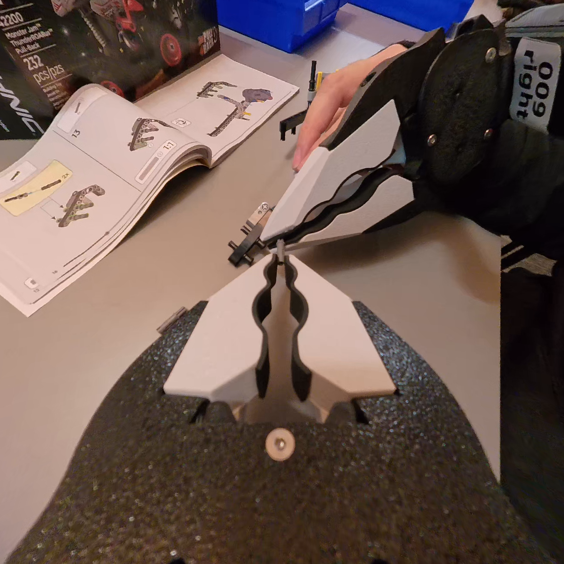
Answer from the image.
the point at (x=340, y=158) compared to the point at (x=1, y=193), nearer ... the point at (x=340, y=158)
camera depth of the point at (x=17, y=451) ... 5.1 inches
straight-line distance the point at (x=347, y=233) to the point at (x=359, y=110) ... 2.6 inches
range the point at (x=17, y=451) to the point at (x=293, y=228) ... 7.8 inches
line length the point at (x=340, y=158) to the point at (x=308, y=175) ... 0.8 inches
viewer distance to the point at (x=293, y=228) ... 5.8 inches
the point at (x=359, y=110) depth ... 4.8 inches
